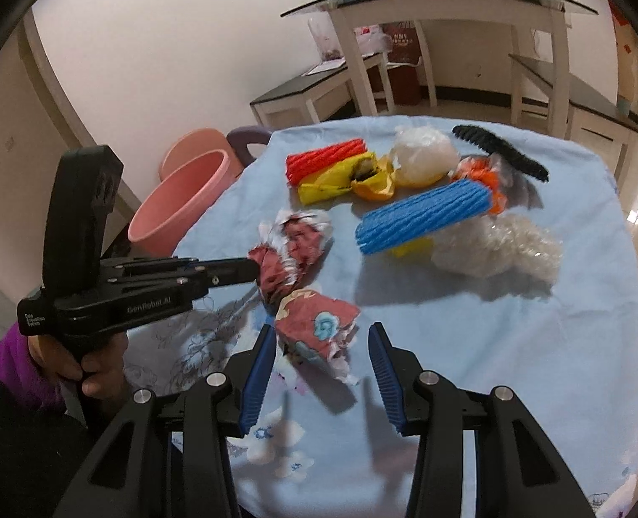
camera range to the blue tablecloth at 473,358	0.129 meters
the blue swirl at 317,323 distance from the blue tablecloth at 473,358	0.098 meters
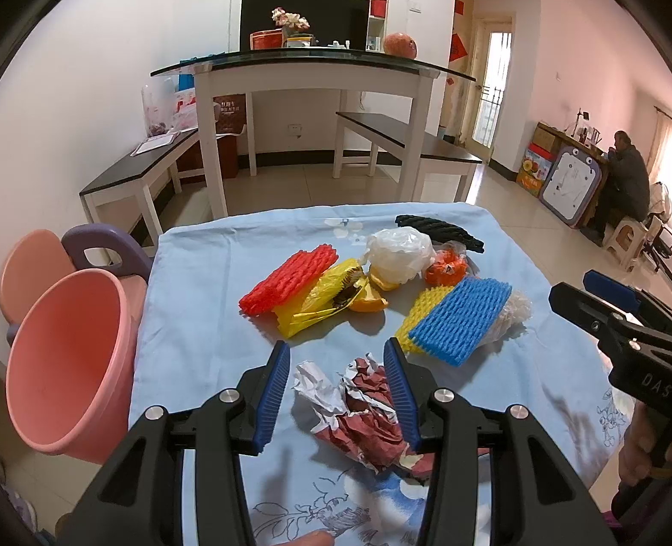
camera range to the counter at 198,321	0.219 meters
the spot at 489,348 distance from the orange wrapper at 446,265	0.096 meters
